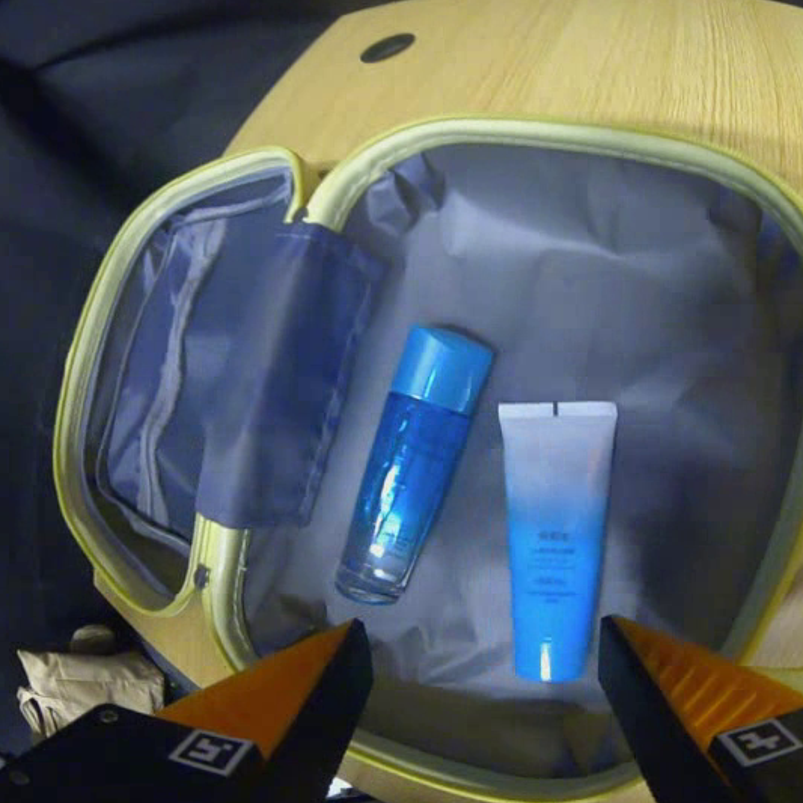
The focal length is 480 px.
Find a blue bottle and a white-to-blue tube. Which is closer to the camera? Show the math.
Blue bottle: pixel (412, 466), depth ≈ 21.5 cm
White-to-blue tube: pixel (556, 534), depth ≈ 19.1 cm
Comparison: 19.1 < 21.5
Closer: white-to-blue tube
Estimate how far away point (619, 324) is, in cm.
20.5
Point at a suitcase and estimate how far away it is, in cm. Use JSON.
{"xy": [588, 249], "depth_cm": 21.4}
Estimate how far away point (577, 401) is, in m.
0.21
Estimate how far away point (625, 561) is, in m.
0.19
